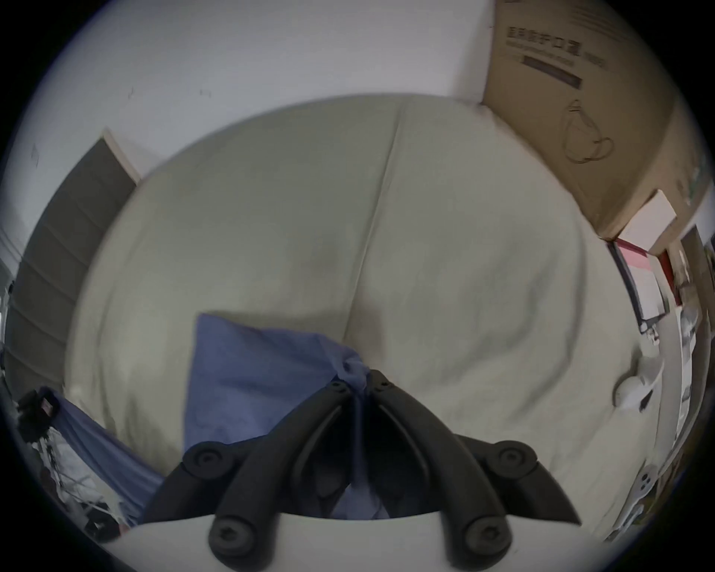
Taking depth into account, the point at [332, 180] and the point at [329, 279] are 14.7 centimetres apart.
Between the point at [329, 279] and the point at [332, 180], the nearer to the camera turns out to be the point at [329, 279].
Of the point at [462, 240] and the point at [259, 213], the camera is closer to the point at [462, 240].
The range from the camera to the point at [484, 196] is 22.0 centimetres.
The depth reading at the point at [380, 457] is 7.5 centimetres.
